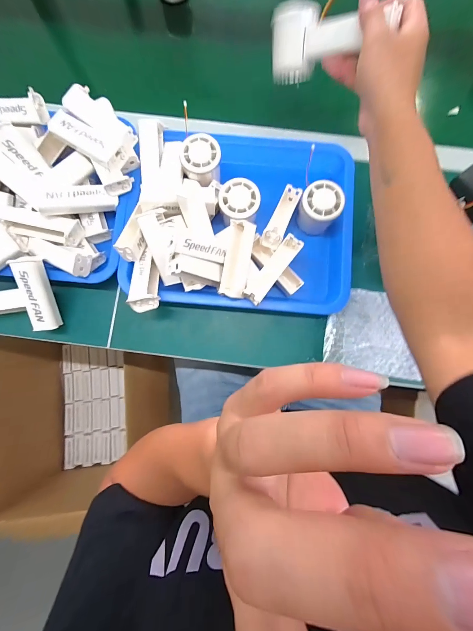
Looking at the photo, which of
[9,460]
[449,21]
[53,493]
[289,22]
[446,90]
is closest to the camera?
[289,22]

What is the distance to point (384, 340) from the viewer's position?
0.405 metres

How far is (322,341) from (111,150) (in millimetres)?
392

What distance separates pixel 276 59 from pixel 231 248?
24.8 cm

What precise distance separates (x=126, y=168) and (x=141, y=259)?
13.6cm

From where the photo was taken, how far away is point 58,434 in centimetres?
92.5

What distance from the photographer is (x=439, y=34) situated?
3.691 ft

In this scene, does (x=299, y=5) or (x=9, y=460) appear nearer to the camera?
(x=299, y=5)

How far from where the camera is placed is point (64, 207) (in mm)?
371

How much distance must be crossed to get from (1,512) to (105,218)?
2.811 feet

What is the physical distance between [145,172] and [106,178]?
0.055 m

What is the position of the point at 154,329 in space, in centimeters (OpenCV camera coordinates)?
(-12.5, 2.0, 42.0)

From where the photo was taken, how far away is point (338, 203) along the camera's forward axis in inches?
14.70

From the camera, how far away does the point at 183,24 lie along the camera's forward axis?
52.0cm

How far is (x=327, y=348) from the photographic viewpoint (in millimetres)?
409

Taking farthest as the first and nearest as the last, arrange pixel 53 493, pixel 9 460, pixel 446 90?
pixel 446 90 → pixel 53 493 → pixel 9 460

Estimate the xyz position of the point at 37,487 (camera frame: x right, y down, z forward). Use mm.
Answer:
(-593, 511, 826)

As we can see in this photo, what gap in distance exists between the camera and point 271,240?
0.380 metres

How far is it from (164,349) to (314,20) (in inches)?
18.21

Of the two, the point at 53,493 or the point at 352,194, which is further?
the point at 53,493

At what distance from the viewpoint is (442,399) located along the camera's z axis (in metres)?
0.240

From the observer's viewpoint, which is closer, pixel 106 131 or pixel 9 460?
pixel 106 131

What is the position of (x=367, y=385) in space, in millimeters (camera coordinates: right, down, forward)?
(47, 25, 98)
